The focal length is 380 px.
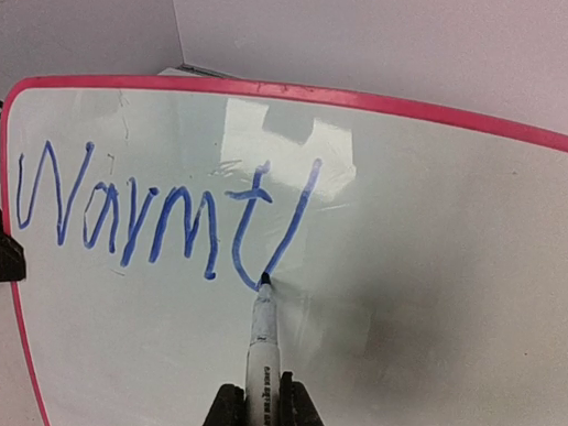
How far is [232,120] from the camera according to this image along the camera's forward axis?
0.130 meters

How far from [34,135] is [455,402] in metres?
0.228

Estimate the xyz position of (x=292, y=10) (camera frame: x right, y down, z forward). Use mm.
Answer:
(17, -318, 539)

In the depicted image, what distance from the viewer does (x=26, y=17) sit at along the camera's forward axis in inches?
17.25

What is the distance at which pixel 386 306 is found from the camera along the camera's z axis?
0.133 meters

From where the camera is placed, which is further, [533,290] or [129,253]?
[129,253]

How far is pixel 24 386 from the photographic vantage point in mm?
285

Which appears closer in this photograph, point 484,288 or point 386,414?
point 484,288

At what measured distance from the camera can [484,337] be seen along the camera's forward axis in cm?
12.7

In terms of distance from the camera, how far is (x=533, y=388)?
0.414 ft

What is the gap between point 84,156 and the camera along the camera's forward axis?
0.150 metres

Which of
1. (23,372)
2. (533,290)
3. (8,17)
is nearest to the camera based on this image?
(533,290)

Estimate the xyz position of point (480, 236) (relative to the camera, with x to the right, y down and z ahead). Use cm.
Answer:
(6.8, 0.8, 11.9)

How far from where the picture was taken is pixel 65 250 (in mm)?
166

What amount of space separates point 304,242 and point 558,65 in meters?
0.434

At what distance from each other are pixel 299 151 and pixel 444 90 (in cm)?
44.1

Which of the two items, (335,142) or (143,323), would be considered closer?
(335,142)

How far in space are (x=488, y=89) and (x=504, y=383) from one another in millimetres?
425

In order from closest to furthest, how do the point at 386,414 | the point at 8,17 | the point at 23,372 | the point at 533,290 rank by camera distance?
1. the point at 533,290
2. the point at 386,414
3. the point at 23,372
4. the point at 8,17

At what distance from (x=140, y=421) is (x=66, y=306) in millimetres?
79

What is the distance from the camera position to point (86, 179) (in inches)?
5.98

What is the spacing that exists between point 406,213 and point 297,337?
64mm

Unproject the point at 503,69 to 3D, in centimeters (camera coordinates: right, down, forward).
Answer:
(28.2, -17.9, 40.5)
